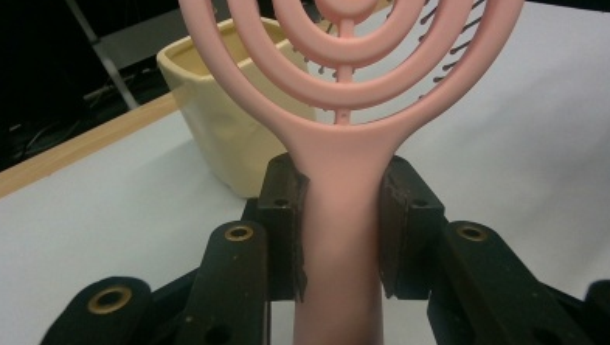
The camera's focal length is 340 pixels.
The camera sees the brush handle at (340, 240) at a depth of 90 millimeters.
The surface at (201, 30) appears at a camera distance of 75 millimeters.
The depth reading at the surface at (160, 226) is 266 millimeters.
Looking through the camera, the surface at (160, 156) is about 333 millimeters away.
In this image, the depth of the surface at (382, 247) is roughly 90 millimeters.
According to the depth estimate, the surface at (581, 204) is 221 millimeters from the camera.
